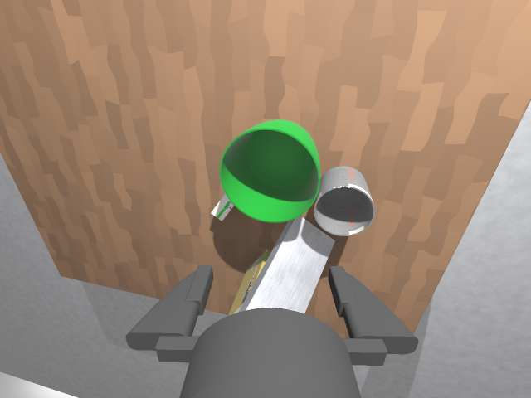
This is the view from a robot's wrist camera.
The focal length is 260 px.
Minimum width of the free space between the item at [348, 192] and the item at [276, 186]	0.5 centimeters
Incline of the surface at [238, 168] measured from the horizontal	83 degrees
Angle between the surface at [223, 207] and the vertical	90 degrees
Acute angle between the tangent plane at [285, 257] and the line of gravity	31 degrees
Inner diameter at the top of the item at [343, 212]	6.4 centimeters
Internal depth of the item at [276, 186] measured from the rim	7.6 centimeters
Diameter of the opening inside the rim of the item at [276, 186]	10.9 centimeters
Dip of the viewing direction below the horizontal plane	59 degrees
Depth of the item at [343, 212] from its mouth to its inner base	6.3 centimeters
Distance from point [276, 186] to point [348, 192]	10.0 centimeters
